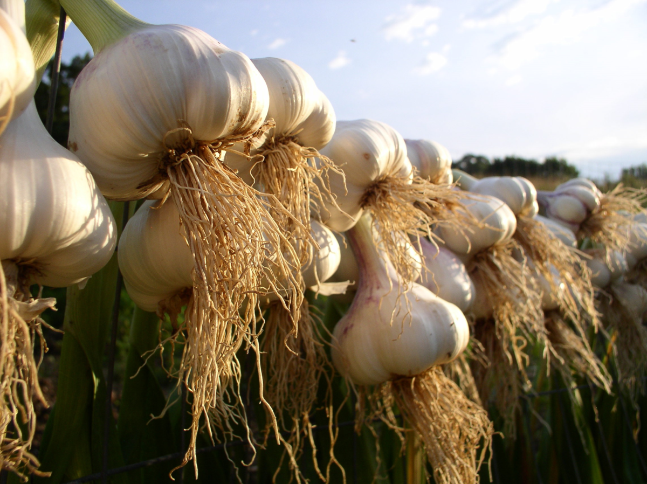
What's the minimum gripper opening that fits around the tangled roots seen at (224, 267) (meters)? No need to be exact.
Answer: About 0.03 meters, judging by the image.
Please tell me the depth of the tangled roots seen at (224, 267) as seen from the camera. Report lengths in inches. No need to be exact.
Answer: Estimated at 8 inches.
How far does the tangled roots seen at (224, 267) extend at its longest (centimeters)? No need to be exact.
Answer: 11 centimeters end to end.
